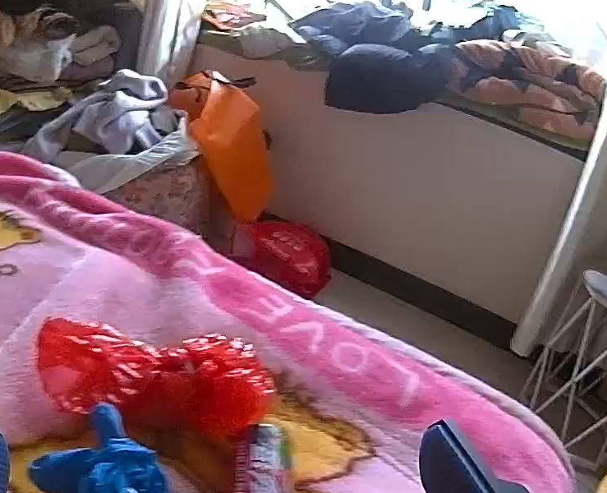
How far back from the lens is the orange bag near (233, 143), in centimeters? The orange bag near (233, 143) sits about 146.7 cm away.
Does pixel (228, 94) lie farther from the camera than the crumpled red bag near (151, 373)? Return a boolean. true
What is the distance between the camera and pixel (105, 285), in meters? Looks like 0.385 m.
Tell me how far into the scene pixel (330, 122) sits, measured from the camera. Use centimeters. Roughly 162.1 cm from the viewpoint.
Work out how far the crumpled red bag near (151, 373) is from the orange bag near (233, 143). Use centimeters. Close to 124.9 cm.
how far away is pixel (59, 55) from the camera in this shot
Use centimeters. Looks like 142.3 cm.
